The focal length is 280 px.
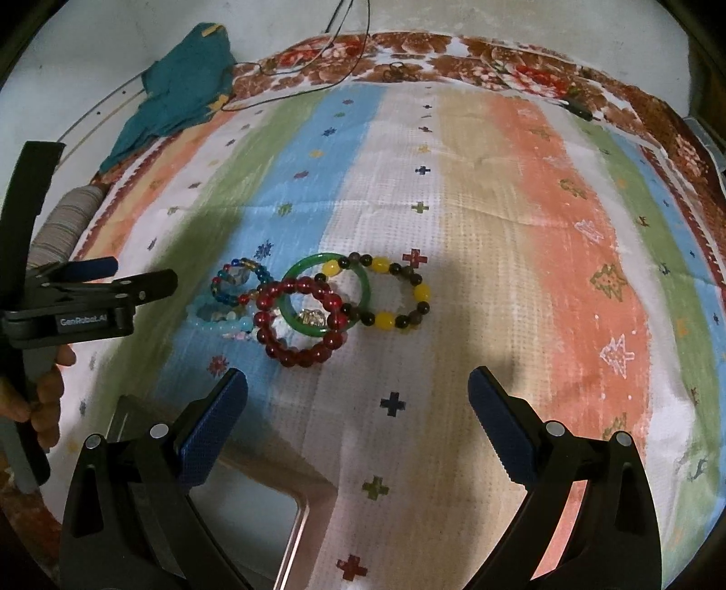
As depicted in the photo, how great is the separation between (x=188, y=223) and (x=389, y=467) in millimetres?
347

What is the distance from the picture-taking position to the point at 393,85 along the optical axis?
1.483ft

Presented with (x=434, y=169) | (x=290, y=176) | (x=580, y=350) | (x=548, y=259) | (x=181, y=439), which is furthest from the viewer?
(x=290, y=176)

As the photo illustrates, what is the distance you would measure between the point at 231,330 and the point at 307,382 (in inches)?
3.30

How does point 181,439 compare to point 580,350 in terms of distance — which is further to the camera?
point 580,350

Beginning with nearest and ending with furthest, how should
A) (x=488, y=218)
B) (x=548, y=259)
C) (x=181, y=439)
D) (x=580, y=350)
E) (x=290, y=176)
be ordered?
(x=181, y=439) → (x=580, y=350) → (x=548, y=259) → (x=488, y=218) → (x=290, y=176)

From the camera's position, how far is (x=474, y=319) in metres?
0.19

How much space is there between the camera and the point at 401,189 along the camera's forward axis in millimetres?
268

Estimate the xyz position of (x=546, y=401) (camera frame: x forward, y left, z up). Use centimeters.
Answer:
(15.3, -12.8, -7.3)

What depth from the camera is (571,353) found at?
16.6 centimetres

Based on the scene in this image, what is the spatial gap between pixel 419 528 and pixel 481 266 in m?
0.20

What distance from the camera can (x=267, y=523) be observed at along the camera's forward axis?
3.38 inches

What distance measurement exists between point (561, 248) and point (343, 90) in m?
0.51

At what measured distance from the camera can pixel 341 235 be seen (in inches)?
9.73

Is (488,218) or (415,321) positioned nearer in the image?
(415,321)

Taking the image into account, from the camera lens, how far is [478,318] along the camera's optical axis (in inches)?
7.53

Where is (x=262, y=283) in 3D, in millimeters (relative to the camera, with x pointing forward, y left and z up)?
(233, 87, 11)

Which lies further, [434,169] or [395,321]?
[434,169]

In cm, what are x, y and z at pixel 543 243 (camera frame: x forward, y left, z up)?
(21.4, -16.6, 4.9)

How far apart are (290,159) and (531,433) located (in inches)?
15.03

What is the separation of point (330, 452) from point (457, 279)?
15.6 cm

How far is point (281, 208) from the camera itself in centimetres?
28.3

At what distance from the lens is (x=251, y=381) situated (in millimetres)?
192
